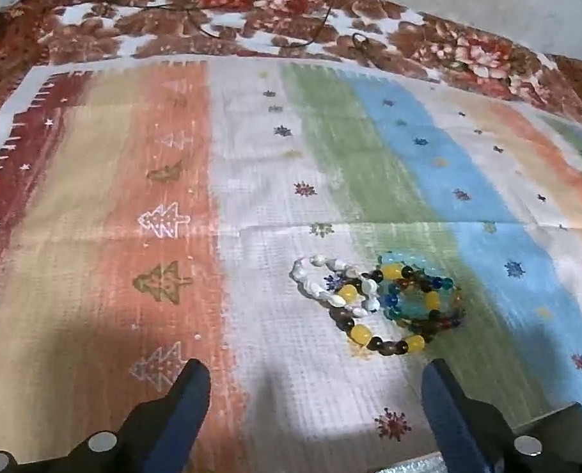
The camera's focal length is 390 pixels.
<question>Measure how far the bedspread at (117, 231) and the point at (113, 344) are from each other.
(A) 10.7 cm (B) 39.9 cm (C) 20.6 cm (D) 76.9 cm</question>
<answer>A</answer>
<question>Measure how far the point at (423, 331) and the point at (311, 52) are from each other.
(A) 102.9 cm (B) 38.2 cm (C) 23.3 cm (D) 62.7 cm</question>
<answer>D</answer>
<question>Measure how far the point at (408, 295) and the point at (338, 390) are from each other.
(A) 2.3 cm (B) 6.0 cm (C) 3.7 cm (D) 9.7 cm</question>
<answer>D</answer>
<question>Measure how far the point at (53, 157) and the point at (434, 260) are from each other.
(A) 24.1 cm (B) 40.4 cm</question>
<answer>B</answer>
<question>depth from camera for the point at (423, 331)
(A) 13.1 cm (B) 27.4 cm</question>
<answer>B</answer>
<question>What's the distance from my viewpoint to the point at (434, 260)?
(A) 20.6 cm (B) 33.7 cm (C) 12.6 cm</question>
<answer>B</answer>
